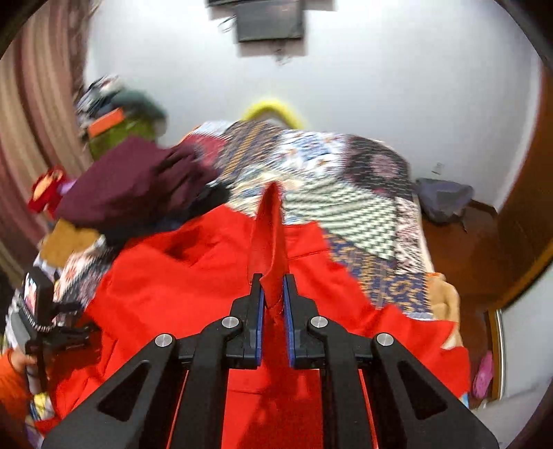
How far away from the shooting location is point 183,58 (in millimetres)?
945

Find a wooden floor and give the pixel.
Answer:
(460,242)

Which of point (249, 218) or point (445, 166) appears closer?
point (249, 218)

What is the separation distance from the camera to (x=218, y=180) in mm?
519

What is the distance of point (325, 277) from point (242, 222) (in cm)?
16.3

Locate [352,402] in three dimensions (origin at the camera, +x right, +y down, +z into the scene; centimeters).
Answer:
(2.2, 4.7, 3.9)

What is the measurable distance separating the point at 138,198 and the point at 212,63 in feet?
4.07

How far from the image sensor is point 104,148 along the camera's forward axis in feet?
3.44

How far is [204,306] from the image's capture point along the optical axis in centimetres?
27.6

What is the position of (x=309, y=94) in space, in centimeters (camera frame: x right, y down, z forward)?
(21.8, -78.8, 105.2)

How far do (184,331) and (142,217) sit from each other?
0.570 ft

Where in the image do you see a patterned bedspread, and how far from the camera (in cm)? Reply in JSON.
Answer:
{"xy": [353, 214], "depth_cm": 46.4}

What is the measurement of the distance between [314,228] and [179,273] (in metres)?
0.23

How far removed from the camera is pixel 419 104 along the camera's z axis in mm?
871

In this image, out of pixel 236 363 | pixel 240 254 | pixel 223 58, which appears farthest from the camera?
pixel 223 58

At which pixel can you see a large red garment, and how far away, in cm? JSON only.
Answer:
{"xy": [194, 283], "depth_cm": 29.3}

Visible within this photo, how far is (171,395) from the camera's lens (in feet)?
0.15

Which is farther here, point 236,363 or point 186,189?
point 186,189

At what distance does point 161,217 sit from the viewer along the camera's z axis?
0.947 ft

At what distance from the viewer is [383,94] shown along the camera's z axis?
3.018ft
